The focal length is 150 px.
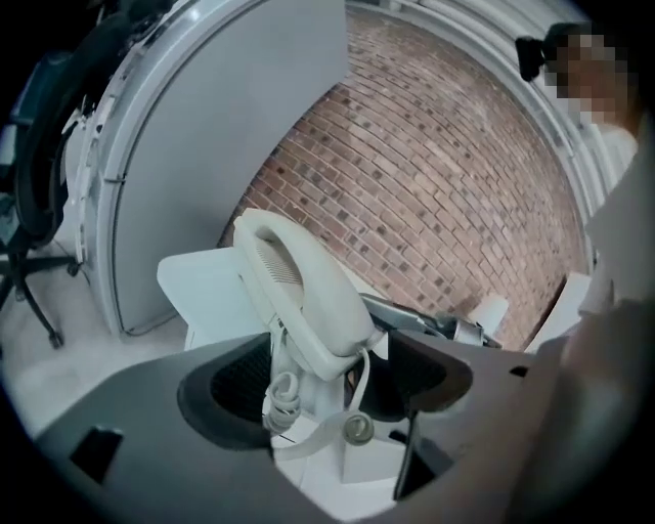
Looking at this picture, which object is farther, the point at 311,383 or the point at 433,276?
the point at 433,276

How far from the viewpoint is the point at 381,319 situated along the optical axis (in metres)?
0.138

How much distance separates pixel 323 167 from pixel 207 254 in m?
0.608

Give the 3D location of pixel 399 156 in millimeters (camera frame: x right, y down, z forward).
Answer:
(302, -446, 566)

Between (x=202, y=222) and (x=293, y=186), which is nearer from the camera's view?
(x=202, y=222)

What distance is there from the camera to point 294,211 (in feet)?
2.195

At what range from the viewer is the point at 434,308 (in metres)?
0.665

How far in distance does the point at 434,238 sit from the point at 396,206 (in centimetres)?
22.7

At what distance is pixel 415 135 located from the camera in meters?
0.534

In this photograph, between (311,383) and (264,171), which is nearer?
(311,383)

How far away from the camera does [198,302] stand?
0.392ft

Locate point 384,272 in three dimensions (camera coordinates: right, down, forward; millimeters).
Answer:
(243, 63, 669)

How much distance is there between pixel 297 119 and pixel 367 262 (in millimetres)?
696

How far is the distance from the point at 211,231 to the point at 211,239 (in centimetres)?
5.1

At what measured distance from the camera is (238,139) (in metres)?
0.388

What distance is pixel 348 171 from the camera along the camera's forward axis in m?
0.609

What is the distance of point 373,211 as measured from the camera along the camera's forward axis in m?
0.628

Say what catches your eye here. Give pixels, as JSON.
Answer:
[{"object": "handset", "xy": [307, 298]}]
